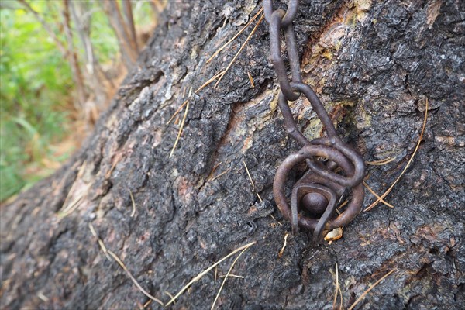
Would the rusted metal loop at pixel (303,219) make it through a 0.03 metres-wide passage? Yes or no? no
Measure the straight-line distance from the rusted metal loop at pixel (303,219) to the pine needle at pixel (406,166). 0.083 metres
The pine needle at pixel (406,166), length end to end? 0.088 metres
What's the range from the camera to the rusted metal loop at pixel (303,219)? 0.407 metres
